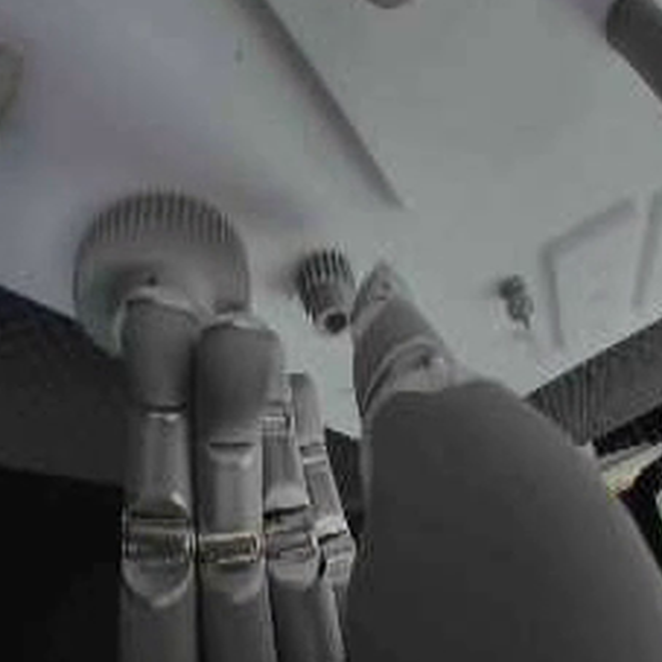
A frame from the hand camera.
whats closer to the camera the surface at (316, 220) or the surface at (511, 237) Of the surface at (316, 220) and the surface at (511, 237), the camera is closer to the surface at (316, 220).
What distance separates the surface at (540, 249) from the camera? The surface at (540, 249) lies at roughly 6.7 inches from the camera.
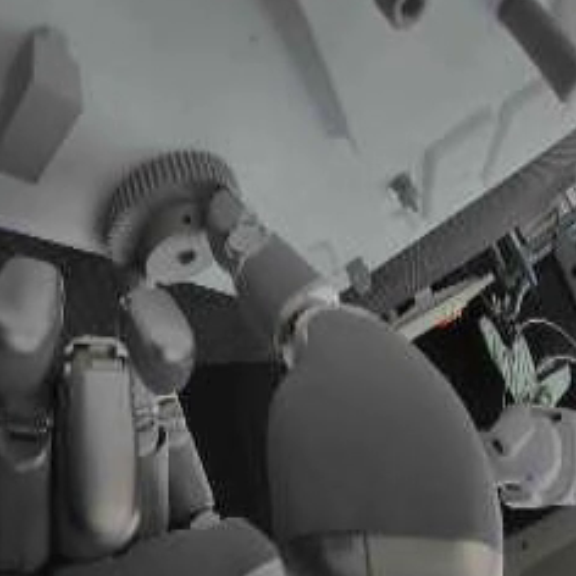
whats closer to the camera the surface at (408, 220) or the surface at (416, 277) Of the surface at (408, 220) and the surface at (416, 277), the camera is closer to the surface at (408, 220).
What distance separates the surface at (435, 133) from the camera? The surface at (435, 133) lies at roughly 7.3 inches from the camera.
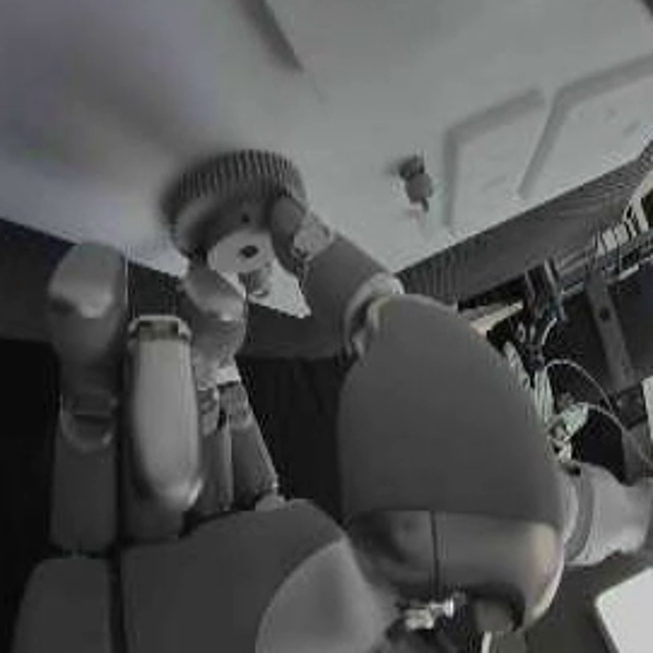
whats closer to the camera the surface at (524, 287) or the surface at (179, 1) Of the surface at (524, 287) and the surface at (179, 1), the camera is closer to the surface at (179, 1).
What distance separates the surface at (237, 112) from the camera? The surface at (237, 112) lies at roughly 3.7 inches from the camera.
